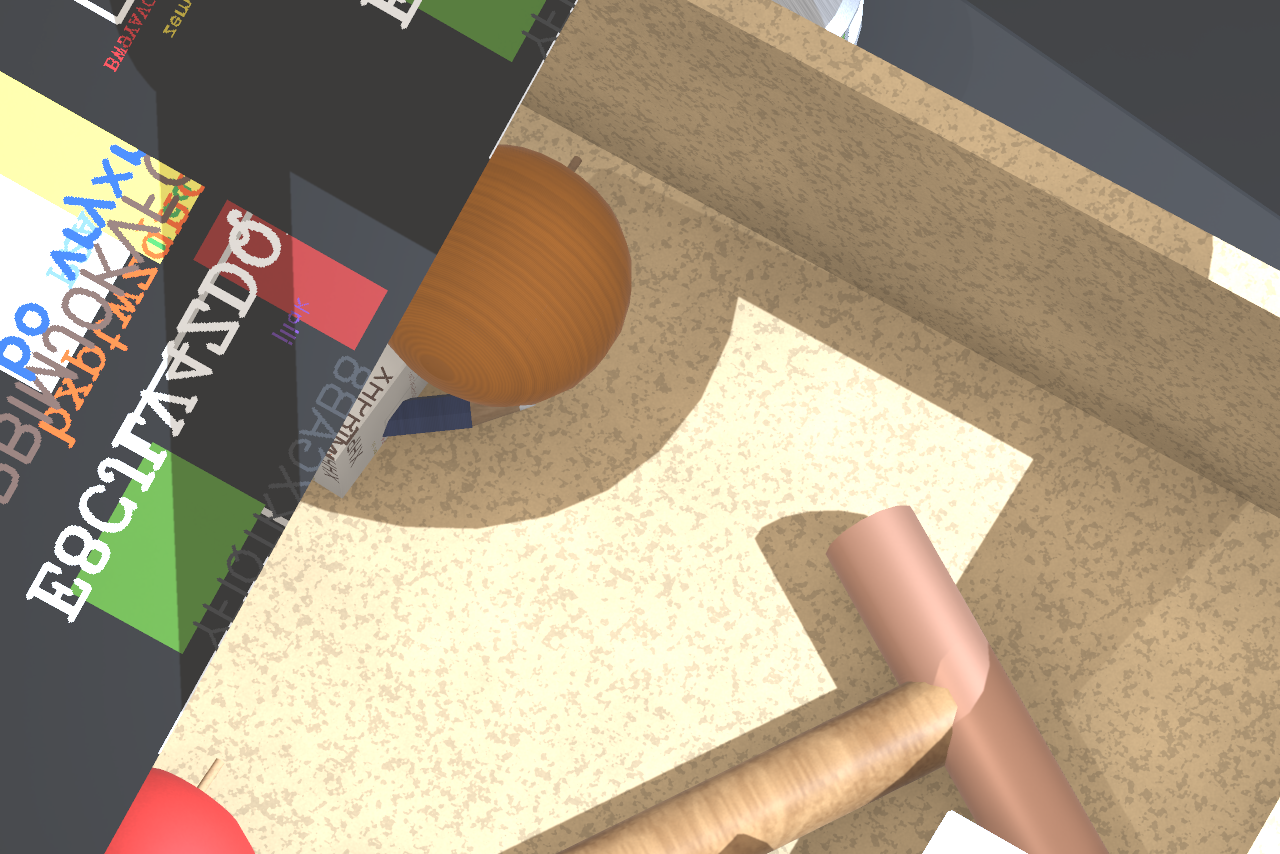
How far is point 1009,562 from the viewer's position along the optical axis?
46.07 inches

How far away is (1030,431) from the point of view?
118.5 cm

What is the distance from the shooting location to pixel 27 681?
3.338ft

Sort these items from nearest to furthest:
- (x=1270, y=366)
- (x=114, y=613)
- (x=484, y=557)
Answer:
(x=114, y=613) < (x=1270, y=366) < (x=484, y=557)

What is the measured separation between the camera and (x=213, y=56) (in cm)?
103.4

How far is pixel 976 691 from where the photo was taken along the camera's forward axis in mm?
1128

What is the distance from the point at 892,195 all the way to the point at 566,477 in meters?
0.12

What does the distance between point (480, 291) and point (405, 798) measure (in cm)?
14.2

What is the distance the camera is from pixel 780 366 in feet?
3.91

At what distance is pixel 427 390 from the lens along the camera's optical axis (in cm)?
119.1

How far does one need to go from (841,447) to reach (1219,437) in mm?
105

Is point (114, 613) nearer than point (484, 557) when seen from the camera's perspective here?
Yes

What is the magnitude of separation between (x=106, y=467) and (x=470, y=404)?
17.5 centimetres

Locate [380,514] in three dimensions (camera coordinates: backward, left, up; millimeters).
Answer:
(-1177, 71, -24)

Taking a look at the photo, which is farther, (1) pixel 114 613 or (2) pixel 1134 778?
(2) pixel 1134 778

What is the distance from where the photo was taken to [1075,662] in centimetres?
115.9

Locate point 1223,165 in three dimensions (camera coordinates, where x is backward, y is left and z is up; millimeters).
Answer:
(-2202, -301, 135)

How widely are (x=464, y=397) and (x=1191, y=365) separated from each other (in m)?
0.19

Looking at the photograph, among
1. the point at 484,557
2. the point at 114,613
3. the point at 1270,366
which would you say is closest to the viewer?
the point at 114,613

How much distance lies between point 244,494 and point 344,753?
0.14 m

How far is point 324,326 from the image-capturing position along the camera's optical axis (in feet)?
3.39

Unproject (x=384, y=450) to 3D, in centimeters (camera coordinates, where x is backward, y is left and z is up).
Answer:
(-118.4, 7.1, -0.7)

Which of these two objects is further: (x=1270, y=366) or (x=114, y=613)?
(x=1270, y=366)
